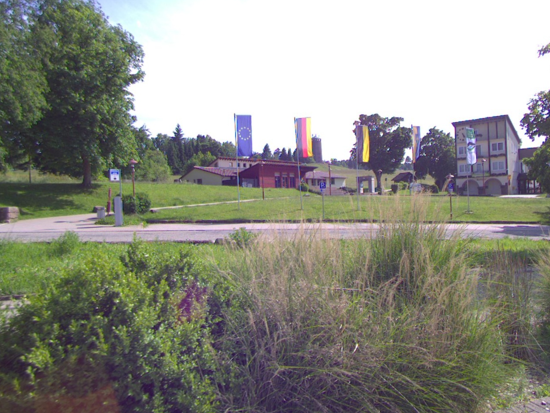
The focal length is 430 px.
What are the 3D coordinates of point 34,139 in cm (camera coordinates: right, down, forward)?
(-1756, -471, 3147)

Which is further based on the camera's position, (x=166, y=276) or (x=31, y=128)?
(x=31, y=128)

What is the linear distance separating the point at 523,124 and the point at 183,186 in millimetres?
35644

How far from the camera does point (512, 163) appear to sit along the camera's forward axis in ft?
246

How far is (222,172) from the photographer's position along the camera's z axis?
75942mm

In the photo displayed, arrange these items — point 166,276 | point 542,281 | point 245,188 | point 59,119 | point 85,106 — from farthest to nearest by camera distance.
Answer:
point 245,188, point 59,119, point 85,106, point 166,276, point 542,281

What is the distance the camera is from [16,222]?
22227mm

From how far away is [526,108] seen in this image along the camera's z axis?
13904mm

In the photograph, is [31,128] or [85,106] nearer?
[85,106]

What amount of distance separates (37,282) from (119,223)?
16796mm

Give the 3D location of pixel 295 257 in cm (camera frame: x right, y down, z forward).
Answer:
(14, 34, 299)

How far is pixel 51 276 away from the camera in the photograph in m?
7.01

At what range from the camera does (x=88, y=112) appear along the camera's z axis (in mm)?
31709

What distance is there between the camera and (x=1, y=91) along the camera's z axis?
2467 cm

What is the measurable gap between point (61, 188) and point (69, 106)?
20.4 feet

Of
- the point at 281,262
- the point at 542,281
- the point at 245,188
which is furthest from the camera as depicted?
the point at 245,188

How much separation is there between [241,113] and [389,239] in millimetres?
30537

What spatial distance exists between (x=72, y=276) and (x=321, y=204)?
28867mm

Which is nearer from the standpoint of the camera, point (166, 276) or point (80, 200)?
point (166, 276)

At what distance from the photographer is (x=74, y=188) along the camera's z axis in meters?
34.7

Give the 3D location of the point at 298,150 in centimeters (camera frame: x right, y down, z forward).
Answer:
(191, -431, 3399)

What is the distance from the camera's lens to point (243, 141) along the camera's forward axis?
32751 millimetres

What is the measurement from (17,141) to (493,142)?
66.9m
